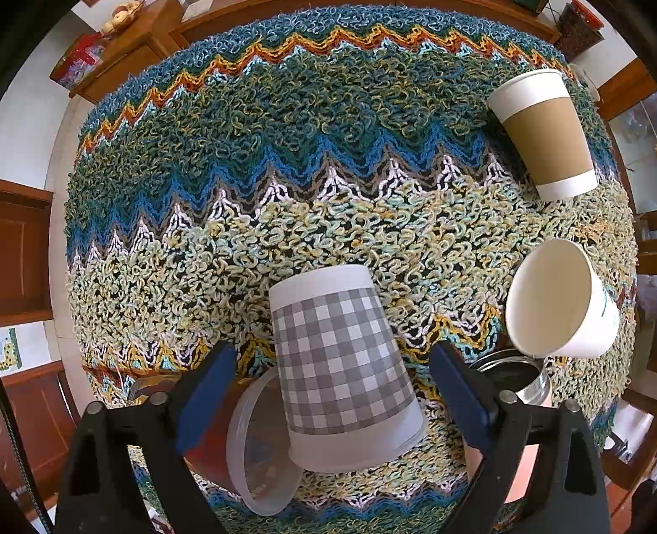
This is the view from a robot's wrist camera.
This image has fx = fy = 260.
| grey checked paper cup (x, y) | 344,361 |
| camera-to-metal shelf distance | No metal shelf visible |
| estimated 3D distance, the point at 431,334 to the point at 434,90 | 181 millimeters |
